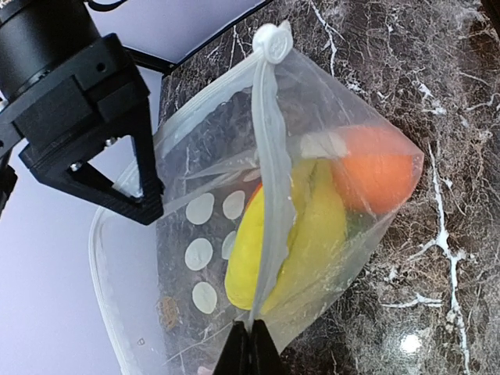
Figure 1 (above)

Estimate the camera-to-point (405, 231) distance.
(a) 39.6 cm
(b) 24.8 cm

b

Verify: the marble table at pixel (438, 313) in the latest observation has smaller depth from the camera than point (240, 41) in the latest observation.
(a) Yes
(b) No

a

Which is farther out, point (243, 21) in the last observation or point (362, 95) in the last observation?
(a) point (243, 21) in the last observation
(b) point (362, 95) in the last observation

a

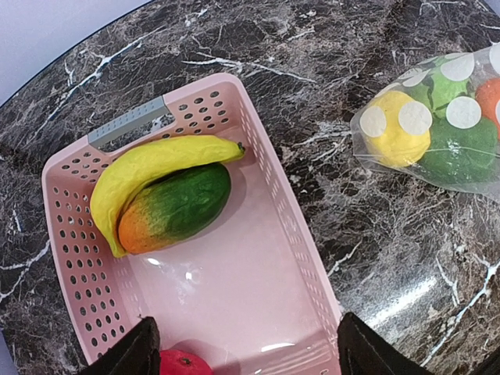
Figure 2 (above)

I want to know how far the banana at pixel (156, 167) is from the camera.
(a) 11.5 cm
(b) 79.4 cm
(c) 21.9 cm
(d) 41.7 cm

c

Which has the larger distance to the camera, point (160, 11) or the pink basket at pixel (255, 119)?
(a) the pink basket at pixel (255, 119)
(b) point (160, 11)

b

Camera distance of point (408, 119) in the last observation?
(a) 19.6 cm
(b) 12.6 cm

a

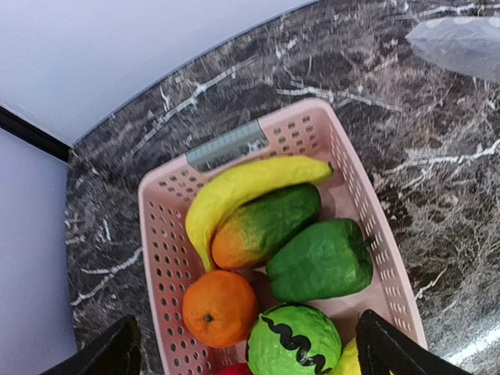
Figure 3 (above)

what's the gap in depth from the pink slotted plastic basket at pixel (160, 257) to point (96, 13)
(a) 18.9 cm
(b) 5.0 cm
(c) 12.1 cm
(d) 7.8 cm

d

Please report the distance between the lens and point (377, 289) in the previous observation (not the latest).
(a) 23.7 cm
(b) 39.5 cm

a

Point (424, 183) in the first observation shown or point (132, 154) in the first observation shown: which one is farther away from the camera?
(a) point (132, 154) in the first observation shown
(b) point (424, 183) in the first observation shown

a

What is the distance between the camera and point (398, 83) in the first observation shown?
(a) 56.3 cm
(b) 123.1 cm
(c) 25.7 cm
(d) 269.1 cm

c

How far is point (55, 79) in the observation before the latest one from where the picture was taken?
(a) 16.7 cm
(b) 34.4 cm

b

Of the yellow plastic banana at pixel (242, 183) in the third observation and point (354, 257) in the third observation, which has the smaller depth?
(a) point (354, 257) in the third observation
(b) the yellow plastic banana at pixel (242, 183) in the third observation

a

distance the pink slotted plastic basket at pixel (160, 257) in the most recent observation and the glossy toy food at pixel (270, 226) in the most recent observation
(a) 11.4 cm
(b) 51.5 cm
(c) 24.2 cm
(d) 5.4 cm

a

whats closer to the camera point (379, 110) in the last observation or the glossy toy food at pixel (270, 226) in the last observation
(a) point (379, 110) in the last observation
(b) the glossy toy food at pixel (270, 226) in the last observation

b

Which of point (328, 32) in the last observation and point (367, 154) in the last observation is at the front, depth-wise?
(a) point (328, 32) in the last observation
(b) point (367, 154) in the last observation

b

